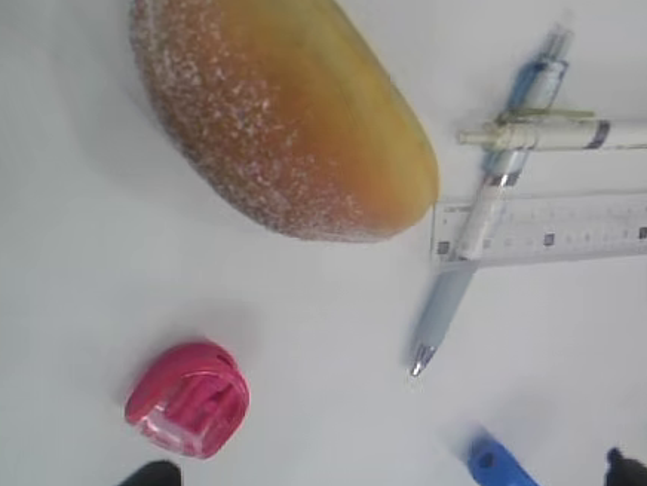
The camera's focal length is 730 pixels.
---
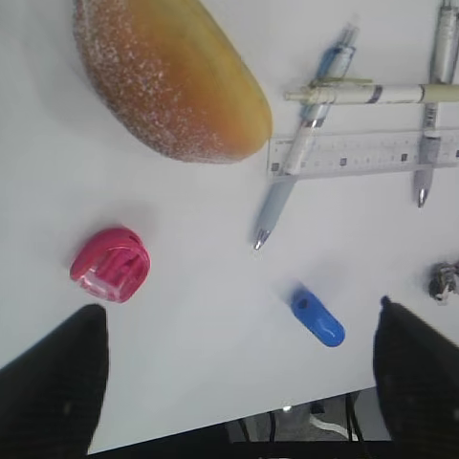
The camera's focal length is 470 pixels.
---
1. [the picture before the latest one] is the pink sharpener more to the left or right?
Left
